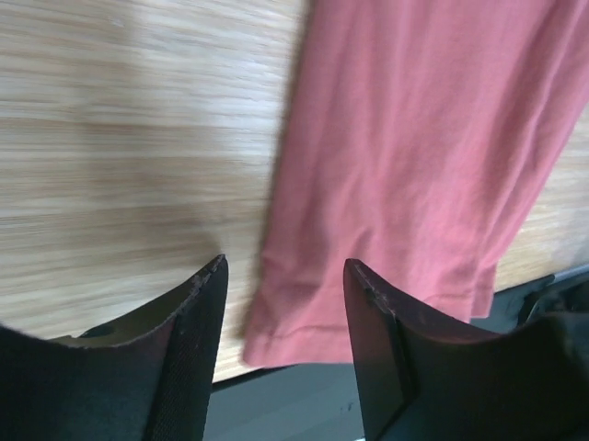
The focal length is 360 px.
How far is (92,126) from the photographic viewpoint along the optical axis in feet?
0.35

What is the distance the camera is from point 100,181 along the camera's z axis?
0.12 m

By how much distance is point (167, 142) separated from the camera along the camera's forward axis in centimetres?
12.0

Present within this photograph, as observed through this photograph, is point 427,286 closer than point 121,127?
No

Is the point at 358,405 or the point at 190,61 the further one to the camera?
the point at 358,405

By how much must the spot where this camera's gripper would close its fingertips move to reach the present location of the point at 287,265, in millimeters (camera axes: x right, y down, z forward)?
(0, 1, 18)

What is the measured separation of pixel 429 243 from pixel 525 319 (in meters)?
0.20

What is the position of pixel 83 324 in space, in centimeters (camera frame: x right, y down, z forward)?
(-7.9, 3.8, 13.4)

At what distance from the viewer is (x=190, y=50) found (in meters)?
0.11

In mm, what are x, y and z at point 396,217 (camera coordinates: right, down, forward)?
(54, -3, 192)

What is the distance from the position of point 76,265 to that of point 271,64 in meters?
0.10

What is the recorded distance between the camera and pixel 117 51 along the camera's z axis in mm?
102

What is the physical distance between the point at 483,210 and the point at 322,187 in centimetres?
12.9

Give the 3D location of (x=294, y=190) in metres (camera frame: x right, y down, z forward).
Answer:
(-0.001, -0.013, 0.153)

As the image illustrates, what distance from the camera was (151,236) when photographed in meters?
0.13

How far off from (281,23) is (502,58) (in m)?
0.13

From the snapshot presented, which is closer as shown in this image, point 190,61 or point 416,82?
point 190,61

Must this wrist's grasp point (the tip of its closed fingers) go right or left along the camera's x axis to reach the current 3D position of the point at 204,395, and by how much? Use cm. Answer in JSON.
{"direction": "left", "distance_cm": 2.5}

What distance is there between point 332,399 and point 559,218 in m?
0.24

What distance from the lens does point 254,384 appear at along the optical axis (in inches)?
7.68

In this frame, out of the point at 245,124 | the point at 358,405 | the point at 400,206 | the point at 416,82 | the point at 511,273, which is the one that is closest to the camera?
the point at 245,124

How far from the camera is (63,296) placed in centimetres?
12.5

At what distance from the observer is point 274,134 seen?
0.454ft

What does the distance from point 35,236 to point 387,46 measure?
14.5 cm

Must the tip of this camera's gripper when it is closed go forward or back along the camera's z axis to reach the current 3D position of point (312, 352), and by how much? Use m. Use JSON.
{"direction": "forward", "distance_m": 0.049}

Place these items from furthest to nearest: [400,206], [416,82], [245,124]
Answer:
[400,206] > [416,82] > [245,124]

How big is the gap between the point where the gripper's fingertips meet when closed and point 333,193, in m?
0.04
